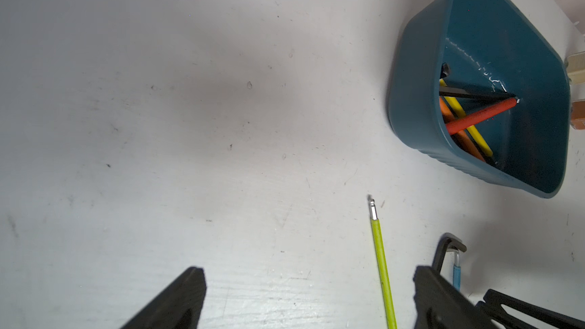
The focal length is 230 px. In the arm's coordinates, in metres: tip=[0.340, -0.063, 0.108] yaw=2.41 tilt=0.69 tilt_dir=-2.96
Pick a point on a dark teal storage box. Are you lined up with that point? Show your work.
Dark teal storage box: at (471, 31)
Where the gripper would land if lowered straight down: (255, 221)
Offset right in the picture ≈ 0.228 m
Offset up in the picture ≈ 0.179 m
Picture right, in the arm's axes = (cos(yaw), sin(yaw)) = (cos(2.41), sin(2.41)) = (-0.744, 0.668)
Picture up, in the arm's axes = (-sin(yaw), cos(yaw)) = (-0.668, -0.744)
Move = offset right · picture right + offset up · picture up = 0.228 · (-0.744, 0.668) + 0.179 · (-0.668, -0.744) = (-0.289, 0.019) m
New position = tip + move = (0.340, -0.063) + (-0.289, 0.019) = (0.051, -0.044) m
Length of the move = √((-0.289)² + 0.019²) = 0.290 m
Lined up (within 0.02 m)? 0.290 ≥ 0.02, so no
